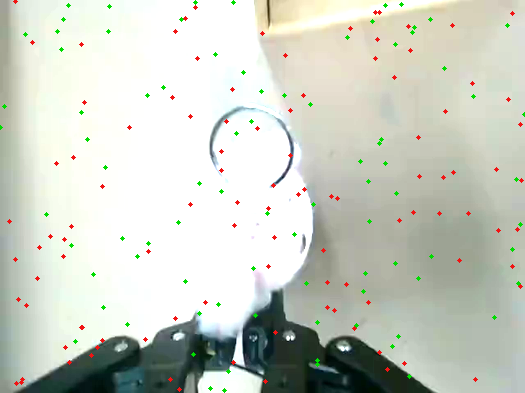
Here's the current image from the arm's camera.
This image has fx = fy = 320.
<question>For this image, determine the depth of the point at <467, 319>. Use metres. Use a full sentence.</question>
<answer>In this image, the depth of the point at <467, 319> is roughly 0.354 m.</answer>
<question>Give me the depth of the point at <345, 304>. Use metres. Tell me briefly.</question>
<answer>The point at <345, 304> sits 0.361 m from the camera.</answer>
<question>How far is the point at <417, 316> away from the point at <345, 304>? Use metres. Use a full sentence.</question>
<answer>The distance from the point at <417, 316> to the point at <345, 304> is 0.083 m.</answer>
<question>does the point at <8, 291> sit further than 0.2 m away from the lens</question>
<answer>Yes</answer>
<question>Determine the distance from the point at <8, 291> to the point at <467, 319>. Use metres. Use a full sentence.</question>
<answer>The Euclidean distance from the point at <8, 291> to the point at <467, 319> measures 0.537 m.</answer>
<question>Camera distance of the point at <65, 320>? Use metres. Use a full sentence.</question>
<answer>The photo places the point at <65, 320> at a depth of 0.372 m.</answer>
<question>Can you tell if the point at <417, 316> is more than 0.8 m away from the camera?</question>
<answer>No</answer>
